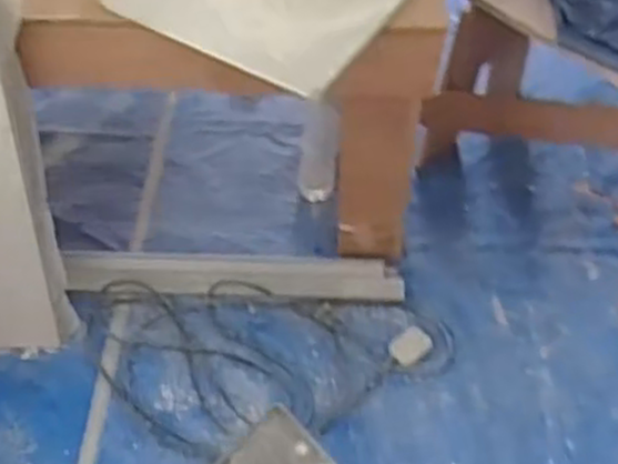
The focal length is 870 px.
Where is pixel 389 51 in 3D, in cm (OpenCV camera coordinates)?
(13.1, -28.9, 144.2)

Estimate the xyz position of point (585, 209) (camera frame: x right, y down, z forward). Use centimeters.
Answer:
(62.2, -4.8, 198.1)

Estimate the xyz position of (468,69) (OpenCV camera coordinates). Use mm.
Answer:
(363, -365, 2022)

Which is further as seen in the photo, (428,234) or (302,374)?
(428,234)

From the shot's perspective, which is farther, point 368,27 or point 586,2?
point 586,2

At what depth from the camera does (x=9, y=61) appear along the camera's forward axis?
54.56 inches

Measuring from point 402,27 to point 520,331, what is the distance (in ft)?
2.34

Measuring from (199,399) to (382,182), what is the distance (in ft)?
1.79

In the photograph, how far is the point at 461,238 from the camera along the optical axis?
75.88 inches

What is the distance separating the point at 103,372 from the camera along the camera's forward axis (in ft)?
5.55

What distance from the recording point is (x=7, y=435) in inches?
63.57

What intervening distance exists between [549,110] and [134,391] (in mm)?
1153

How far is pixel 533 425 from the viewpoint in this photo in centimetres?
166.6

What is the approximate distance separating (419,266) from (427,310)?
109 mm

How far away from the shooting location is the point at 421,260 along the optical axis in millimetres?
1880

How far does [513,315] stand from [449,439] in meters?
0.32

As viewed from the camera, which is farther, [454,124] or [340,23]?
[454,124]

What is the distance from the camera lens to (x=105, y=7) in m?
1.38

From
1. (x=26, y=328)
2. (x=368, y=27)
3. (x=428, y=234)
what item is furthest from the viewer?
(x=428, y=234)

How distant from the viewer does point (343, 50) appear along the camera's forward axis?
132.3 centimetres

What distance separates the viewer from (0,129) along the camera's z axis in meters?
1.40

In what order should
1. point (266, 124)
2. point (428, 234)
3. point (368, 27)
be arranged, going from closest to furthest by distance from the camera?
point (368, 27)
point (428, 234)
point (266, 124)

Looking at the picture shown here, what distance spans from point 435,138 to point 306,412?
0.76 m
